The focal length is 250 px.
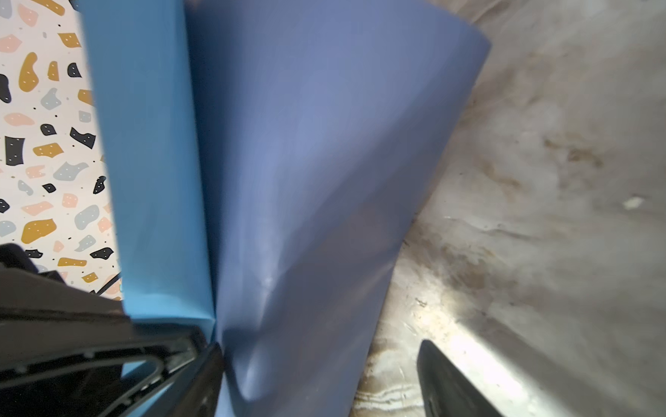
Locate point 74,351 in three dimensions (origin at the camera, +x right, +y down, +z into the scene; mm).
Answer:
(-80, 41, 74)

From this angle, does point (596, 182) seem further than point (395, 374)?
No

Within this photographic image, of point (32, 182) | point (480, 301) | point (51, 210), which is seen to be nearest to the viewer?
point (480, 301)

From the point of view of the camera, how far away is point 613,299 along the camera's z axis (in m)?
0.080

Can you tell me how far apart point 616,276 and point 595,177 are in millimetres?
28

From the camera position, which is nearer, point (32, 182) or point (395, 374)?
point (395, 374)

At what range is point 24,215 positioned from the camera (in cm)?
49.9

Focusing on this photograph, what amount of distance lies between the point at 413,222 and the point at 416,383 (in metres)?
0.073

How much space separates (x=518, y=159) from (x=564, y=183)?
15 millimetres

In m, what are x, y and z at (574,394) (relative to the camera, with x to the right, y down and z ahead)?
(0.079, 0.057, 0.087)

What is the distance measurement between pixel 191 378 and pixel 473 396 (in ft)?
0.258

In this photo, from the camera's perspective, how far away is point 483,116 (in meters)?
0.099

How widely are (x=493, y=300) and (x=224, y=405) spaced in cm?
10.9

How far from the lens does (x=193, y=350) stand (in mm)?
91

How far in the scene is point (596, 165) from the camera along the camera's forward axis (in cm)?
8.0

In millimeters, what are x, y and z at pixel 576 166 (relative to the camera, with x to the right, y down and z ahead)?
(76, -12, 83)

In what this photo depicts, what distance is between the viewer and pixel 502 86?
94mm

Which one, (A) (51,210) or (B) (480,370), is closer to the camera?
(B) (480,370)

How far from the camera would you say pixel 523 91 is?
90mm

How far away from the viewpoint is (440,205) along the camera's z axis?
0.111 m

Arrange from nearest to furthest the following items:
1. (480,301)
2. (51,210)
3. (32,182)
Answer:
(480,301) → (32,182) → (51,210)

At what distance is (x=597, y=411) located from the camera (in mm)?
83
